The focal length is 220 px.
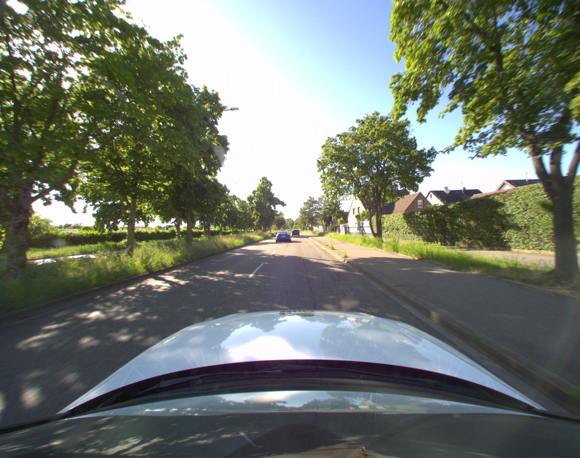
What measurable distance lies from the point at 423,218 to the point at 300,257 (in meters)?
9.00

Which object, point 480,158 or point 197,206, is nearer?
point 480,158

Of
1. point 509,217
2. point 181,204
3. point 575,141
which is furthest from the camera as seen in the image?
point 181,204

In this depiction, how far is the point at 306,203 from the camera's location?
228ft

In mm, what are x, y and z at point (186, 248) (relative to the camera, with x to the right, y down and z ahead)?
(-6129, 1142, 12322)

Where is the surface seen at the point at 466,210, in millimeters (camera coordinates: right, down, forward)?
(8498, -817, 10692)

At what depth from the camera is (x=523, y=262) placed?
5.68 meters

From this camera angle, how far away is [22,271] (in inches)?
222

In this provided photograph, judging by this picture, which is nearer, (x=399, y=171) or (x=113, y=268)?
(x=113, y=268)

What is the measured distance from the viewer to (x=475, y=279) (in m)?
5.13

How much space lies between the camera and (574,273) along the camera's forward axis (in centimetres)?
449

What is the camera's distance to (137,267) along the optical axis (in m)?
7.68

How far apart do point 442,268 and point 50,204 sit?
27192 mm

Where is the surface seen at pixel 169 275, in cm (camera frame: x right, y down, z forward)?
(-451, 171, 788)

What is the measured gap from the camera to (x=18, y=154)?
4.77 metres

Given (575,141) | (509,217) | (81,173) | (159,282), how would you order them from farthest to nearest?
1. (81,173)
2. (509,217)
3. (159,282)
4. (575,141)

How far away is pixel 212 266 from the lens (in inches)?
380

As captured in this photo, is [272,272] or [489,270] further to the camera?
[272,272]

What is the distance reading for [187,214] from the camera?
14534 millimetres

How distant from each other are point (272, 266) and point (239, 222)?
69193 mm

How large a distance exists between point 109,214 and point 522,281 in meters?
34.0

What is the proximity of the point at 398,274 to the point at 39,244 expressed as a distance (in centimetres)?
3613

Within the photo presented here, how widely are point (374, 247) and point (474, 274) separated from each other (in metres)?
7.88
